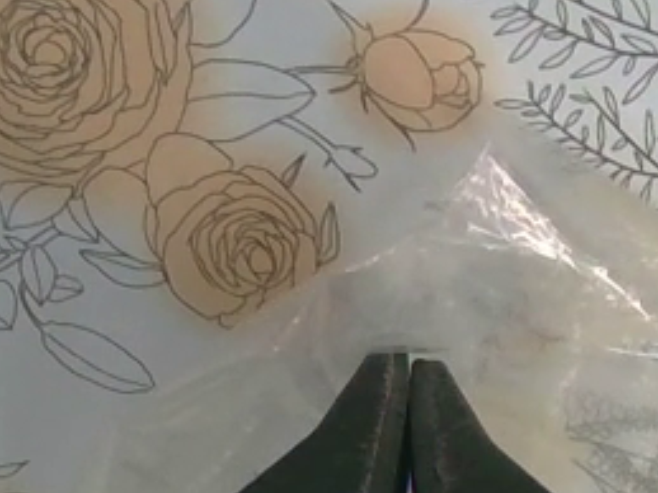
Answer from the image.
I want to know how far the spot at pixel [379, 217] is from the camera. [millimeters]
162mm or so.
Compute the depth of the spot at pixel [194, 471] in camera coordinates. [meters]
The spot at pixel [194, 471] sits about 0.173m away.
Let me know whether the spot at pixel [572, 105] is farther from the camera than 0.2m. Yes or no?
No.
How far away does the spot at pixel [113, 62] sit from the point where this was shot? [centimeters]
I'd say 15.7cm.
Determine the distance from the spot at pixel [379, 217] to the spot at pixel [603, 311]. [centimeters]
My estimate is 4.0cm.
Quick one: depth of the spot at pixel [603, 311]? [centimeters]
Looks like 16.3cm.
